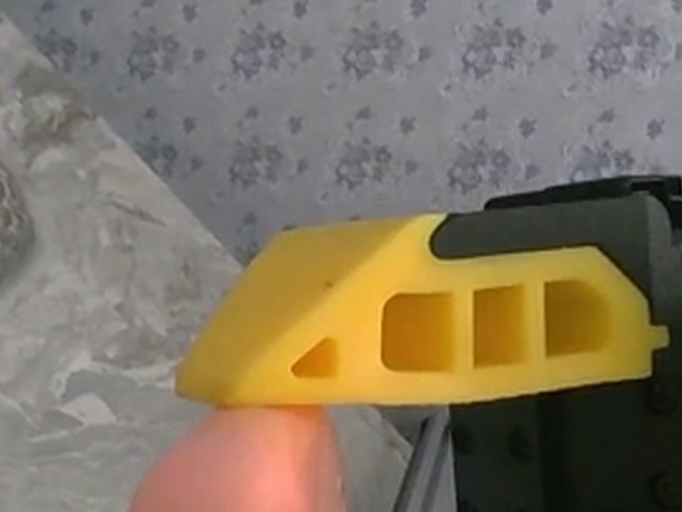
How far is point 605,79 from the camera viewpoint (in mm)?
695

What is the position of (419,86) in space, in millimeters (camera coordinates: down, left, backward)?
(-123, -57, -727)

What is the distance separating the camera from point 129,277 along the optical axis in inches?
24.56

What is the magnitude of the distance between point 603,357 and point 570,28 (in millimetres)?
585

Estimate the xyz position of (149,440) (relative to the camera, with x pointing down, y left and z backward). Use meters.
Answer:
(0.104, 0.108, -0.548)

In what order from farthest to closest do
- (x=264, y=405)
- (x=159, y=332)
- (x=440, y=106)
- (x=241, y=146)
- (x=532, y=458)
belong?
(x=241, y=146) > (x=440, y=106) > (x=159, y=332) > (x=532, y=458) > (x=264, y=405)

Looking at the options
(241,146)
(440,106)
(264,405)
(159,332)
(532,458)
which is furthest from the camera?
(241,146)

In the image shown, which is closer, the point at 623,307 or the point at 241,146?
the point at 623,307

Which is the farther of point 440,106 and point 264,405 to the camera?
point 440,106

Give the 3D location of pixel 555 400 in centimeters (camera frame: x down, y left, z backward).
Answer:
(2.7, -4.0, -18.6)

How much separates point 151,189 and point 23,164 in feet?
0.37

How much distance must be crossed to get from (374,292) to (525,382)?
0.03 meters

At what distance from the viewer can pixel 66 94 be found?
70.3cm

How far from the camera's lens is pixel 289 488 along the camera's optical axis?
106 millimetres

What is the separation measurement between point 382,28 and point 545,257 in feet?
1.97

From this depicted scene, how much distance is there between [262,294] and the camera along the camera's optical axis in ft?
0.45

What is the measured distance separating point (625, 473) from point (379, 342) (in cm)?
6.8

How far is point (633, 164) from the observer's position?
71.2 cm

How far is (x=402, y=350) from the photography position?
13.7cm

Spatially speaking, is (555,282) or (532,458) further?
(532,458)

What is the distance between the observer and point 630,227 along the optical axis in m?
0.14

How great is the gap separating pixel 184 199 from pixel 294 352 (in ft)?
2.27

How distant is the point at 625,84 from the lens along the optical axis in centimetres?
69.4
